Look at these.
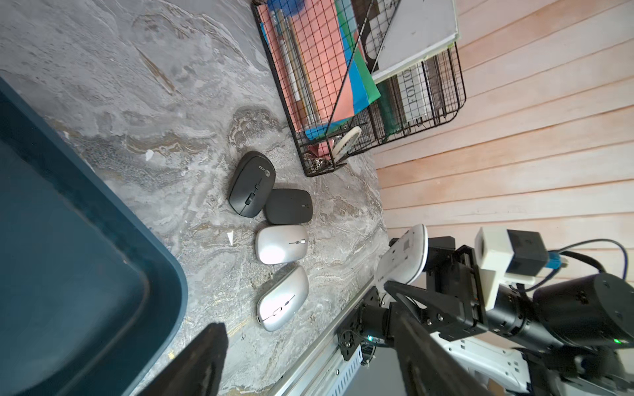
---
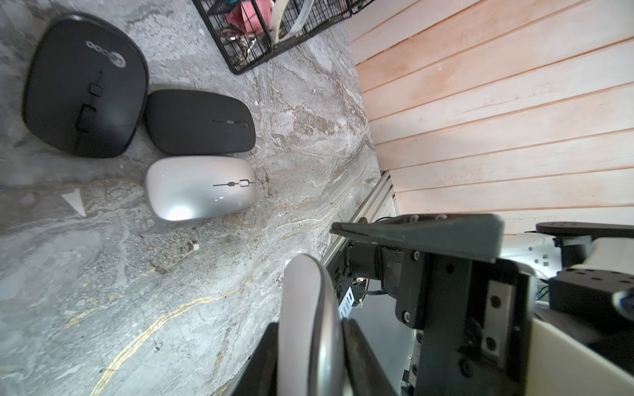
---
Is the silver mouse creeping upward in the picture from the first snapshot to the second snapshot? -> Yes.
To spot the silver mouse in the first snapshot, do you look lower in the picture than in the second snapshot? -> Yes.
